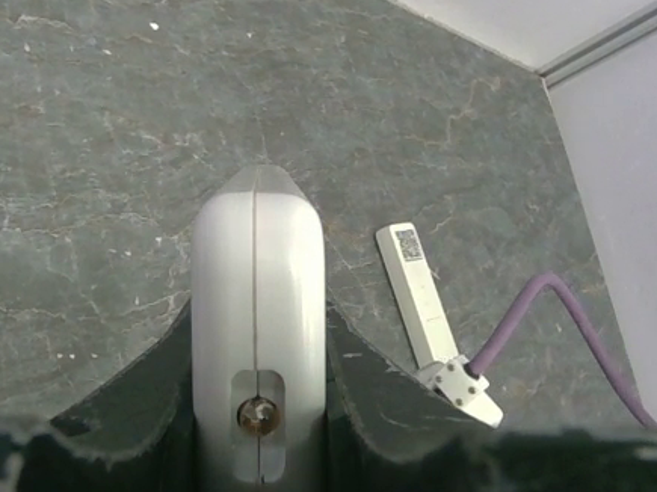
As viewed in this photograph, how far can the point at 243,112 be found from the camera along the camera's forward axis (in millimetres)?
531

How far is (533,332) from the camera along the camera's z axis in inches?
28.06

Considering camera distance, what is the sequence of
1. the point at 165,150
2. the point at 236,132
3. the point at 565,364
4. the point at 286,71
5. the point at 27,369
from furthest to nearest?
1. the point at 565,364
2. the point at 286,71
3. the point at 236,132
4. the point at 165,150
5. the point at 27,369

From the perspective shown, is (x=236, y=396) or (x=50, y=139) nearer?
(x=236, y=396)

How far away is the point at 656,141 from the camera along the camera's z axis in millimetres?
881

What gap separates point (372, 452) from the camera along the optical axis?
0.206 feet

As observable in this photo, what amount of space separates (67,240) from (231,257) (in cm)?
34.4

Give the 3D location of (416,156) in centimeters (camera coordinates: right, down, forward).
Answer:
(8.8, -9.2, 67.5)

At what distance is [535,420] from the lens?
66.3 centimetres

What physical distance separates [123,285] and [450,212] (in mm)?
380

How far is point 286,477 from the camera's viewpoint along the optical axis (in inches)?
3.35

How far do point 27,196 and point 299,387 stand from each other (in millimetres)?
352

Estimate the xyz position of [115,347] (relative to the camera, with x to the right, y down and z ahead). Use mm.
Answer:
(-131, 62, 392)

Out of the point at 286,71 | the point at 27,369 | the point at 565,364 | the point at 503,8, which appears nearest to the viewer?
the point at 27,369

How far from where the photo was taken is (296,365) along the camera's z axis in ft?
0.276

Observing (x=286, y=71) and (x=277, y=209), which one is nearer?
(x=277, y=209)

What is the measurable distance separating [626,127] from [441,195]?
38.2 cm

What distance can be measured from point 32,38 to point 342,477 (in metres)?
0.427

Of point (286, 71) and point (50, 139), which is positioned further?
point (286, 71)

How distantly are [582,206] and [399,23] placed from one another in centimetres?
36.3

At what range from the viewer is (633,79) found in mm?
911

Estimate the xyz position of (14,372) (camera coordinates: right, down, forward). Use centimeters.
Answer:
(-17.3, 6.9, 34.7)

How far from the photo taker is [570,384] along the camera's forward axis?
2.388 ft
